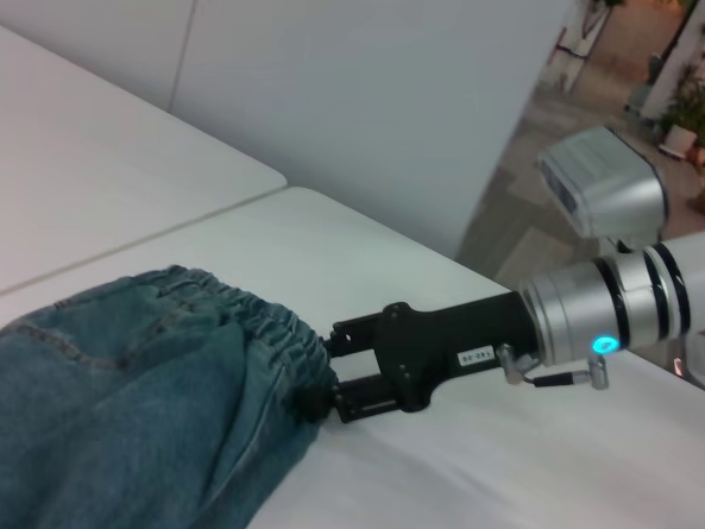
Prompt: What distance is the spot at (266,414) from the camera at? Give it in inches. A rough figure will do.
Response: Somewhere near 16in.

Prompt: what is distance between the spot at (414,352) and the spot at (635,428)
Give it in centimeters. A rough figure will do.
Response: Best guess: 27cm.

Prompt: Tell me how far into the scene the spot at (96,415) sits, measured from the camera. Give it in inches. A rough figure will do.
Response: It's about 14in away.

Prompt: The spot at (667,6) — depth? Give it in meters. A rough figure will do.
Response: 4.14m, roughly.

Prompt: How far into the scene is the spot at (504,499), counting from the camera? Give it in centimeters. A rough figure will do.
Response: About 45cm from the camera.

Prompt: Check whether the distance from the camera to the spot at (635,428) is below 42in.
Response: yes

